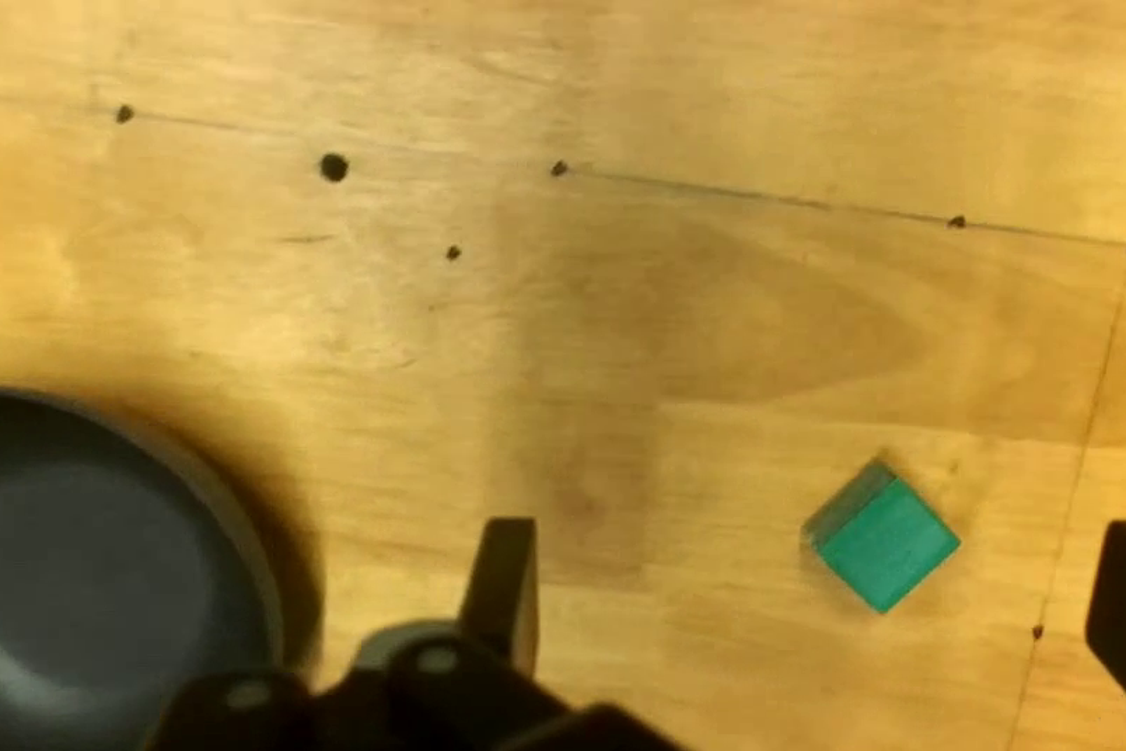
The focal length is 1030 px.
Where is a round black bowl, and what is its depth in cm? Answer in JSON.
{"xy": [84, 573], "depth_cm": 37.7}
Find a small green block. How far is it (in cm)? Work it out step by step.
Position in the image: (884, 542)
Edges: (838, 492), (922, 582)
Size in pixels = sqrt((922 - 838)^2 + (582 - 492)^2) = 123 px
Actual size ≈ 4.3 cm
Depth = focal length * actual size / size in pixels = 1030 * 4.3 / 123 = 36.0 cm
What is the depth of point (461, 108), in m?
0.341
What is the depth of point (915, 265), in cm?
35.6
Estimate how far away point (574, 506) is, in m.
0.374
